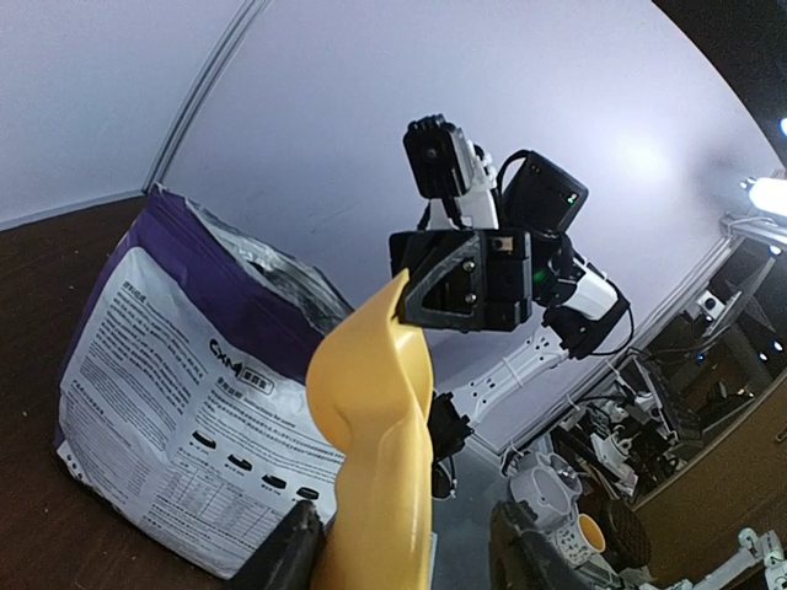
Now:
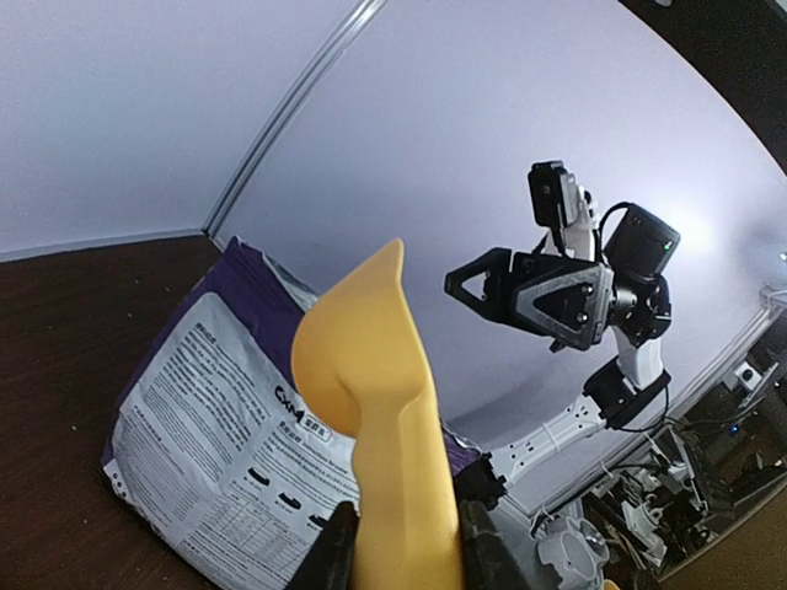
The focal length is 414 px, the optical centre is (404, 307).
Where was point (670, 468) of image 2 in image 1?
[637, 399]
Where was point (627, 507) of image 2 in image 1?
[596, 438]
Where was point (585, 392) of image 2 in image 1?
[545, 323]
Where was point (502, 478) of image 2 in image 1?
[465, 418]
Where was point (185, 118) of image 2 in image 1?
[112, 76]
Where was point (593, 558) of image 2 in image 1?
[566, 492]
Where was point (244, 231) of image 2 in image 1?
[185, 184]
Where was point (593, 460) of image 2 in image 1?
[558, 393]
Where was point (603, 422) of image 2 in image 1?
[565, 352]
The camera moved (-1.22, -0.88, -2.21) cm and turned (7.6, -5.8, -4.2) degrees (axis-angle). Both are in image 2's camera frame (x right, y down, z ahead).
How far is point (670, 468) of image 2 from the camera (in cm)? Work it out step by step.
Match in image 1: (637, 399)
Lens distortion: too large to triangulate
Depth ≈ 73.4 cm
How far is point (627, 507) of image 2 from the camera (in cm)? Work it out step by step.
Match in image 1: (596, 438)
Lens distortion: too large to triangulate
Depth ≈ 120.1 cm
